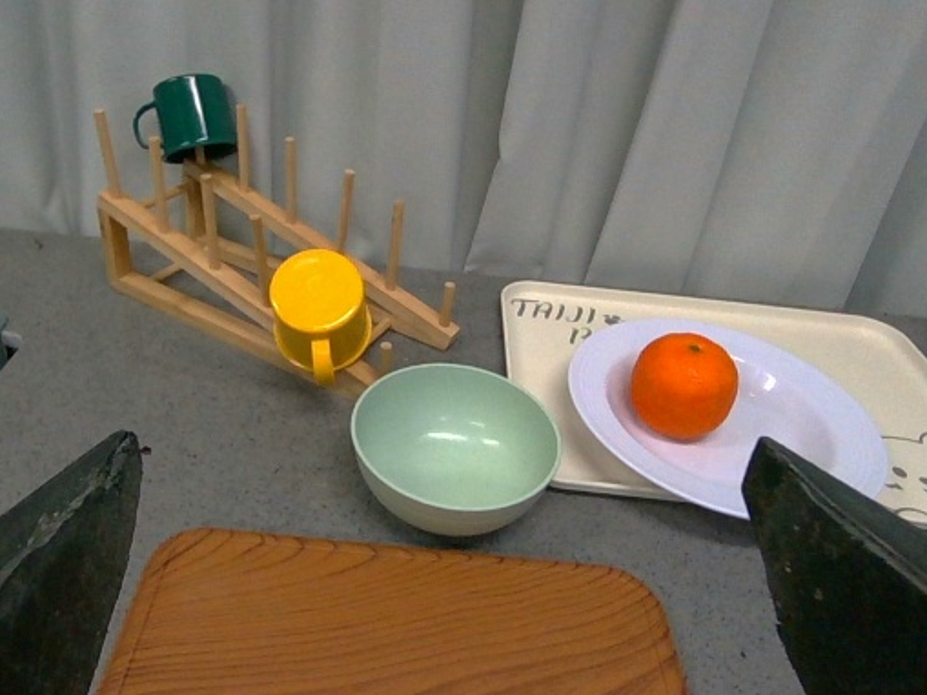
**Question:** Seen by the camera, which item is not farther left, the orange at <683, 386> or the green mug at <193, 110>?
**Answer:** the orange

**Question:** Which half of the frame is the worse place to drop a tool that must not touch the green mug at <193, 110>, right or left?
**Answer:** left

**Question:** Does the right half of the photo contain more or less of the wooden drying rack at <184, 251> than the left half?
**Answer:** less

